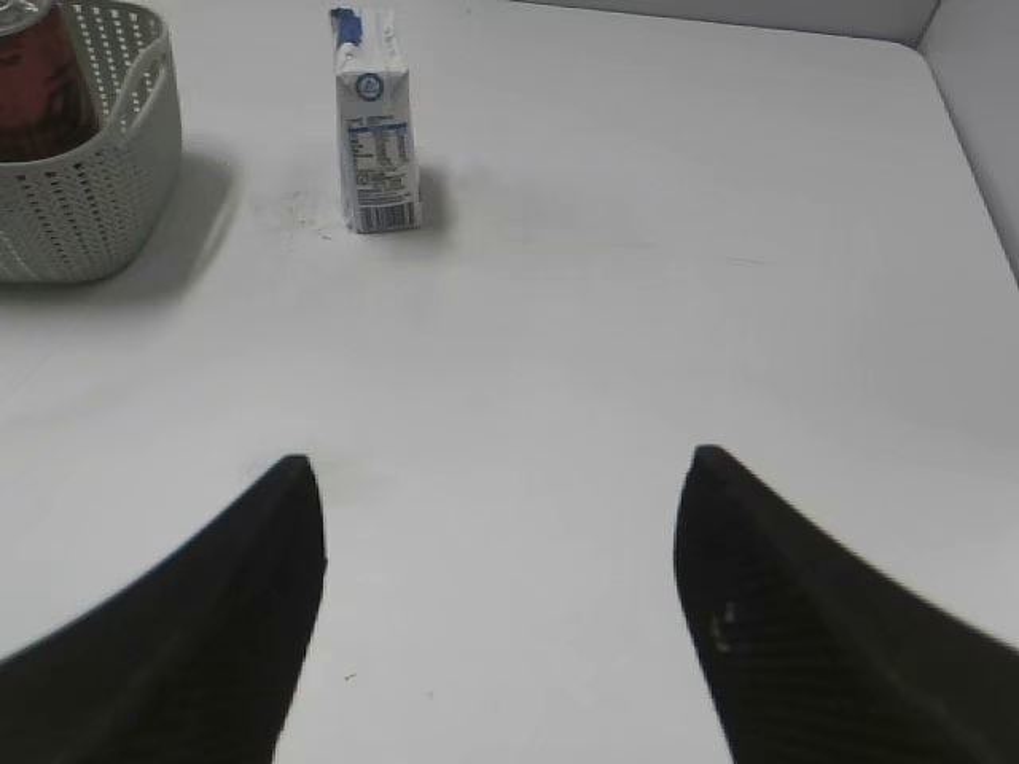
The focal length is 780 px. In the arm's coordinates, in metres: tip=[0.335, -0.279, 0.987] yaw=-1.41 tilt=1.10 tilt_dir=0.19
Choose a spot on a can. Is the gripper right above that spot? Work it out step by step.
Can: pixel (35, 88)
Going straight down, the gripper lands: below the image
Offset right in the image ≈ -0.217 m
Offset up in the image ≈ 0.270 m
Image right, in the arm's axes = (cos(yaw), sin(yaw)) = (cos(-1.41), sin(-1.41)) = (0.160, -0.987)
Image up, in the arm's axes = (-sin(yaw), cos(yaw)) = (0.987, 0.160)
Move = offset right × image right + offset up × image up = -0.217 × (0.160, -0.987) + 0.270 × (0.987, 0.160) = (0.232, 0.257) m
New position = tip + move = (0.335, -0.279) + (0.232, 0.257) = (0.567, -0.022) m
Length of the move = √(0.232² + 0.257²) = 0.346 m
Lined up (within 0.02 m)? 0.346 ≥ 0.02, so no
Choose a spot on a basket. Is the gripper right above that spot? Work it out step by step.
Basket: pixel (81, 199)
Going straight down, the gripper lands: below the image
Offset right in the image ≈ -0.204 m
Offset up in the image ≈ 0.240 m
Image right, in the arm's axes = (cos(yaw), sin(yaw)) = (cos(-1.41), sin(-1.41)) = (0.160, -0.987)
Image up, in the arm's axes = (-sin(yaw), cos(yaw)) = (0.987, 0.160)
Move = offset right × image right + offset up × image up = -0.204 × (0.160, -0.987) + 0.240 × (0.987, 0.160) = (0.204, 0.240) m
New position = tip + move = (0.335, -0.279) + (0.204, 0.240) = (0.539, -0.039) m
Length of the move = √(0.204² + 0.240²) = 0.315 m
Lined up (within 0.02 m)? 0.315 ≥ 0.02, so no
